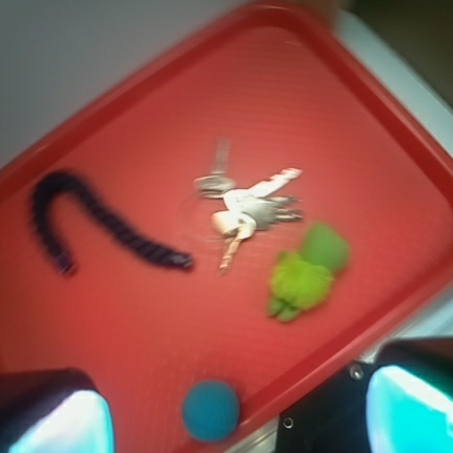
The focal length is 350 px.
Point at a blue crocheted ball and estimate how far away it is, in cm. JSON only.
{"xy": [209, 410], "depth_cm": 23.5}
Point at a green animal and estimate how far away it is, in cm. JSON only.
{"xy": [307, 272], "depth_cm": 25.3}
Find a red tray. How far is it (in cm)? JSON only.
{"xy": [365, 100], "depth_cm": 28.6}
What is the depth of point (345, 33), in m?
0.312
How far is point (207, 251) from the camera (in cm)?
28.2
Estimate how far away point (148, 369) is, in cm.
27.3
